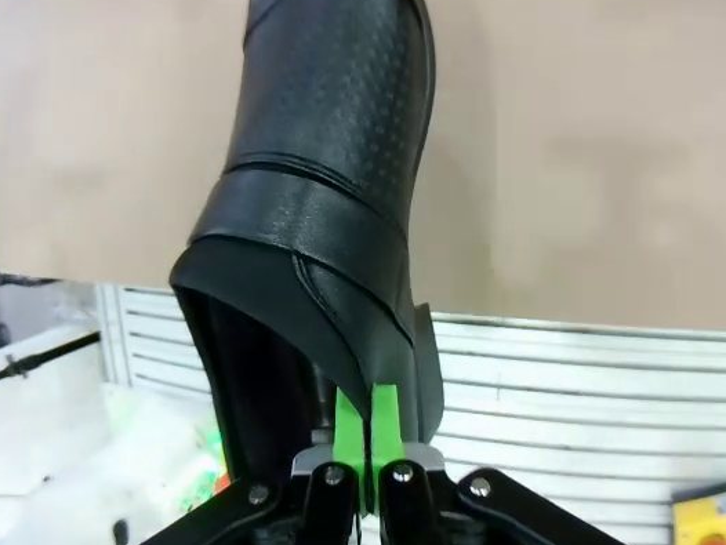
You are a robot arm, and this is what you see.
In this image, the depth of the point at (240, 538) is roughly 9.4 centimetres.
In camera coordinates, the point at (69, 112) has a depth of 40.2 centimetres.
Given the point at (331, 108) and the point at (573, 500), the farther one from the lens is the point at (573, 500).
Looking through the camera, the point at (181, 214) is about 37.4 centimetres away.
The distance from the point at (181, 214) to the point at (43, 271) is 21.8 centimetres.
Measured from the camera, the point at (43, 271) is 45.8 centimetres away.
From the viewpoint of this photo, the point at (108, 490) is 46.7 centimetres away.
